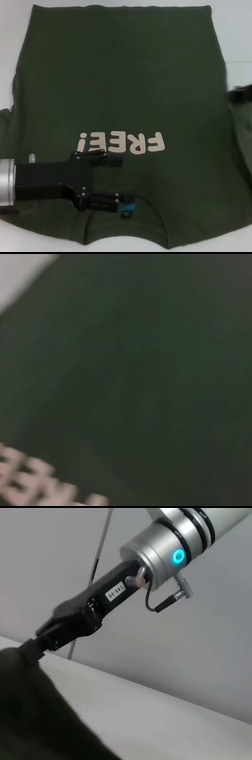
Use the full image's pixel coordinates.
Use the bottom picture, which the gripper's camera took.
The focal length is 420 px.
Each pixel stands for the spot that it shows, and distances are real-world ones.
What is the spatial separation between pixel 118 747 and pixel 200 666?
0.965 ft

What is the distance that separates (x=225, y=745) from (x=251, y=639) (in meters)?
0.21

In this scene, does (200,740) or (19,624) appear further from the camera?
(19,624)

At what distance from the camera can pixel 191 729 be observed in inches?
25.59

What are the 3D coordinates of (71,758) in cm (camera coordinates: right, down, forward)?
(-5.9, 13.5, 46.4)

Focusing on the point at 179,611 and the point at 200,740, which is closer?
the point at 200,740

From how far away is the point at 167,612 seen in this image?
76.1 centimetres

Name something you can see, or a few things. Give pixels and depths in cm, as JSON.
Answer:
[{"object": "sleeve cloth", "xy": [12, 717], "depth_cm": 49.0}]

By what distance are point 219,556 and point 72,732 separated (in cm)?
40.4

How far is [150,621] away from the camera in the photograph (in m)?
0.77

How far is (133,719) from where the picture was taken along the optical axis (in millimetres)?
619

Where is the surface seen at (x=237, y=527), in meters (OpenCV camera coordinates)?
(0.187, -0.178, 0.716)

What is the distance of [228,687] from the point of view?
773 millimetres

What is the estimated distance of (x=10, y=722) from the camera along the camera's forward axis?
48.6 centimetres

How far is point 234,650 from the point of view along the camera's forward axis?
0.76 metres

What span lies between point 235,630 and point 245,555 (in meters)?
0.13

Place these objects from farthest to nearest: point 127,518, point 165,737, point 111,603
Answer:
point 127,518, point 165,737, point 111,603

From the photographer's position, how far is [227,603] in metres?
0.75
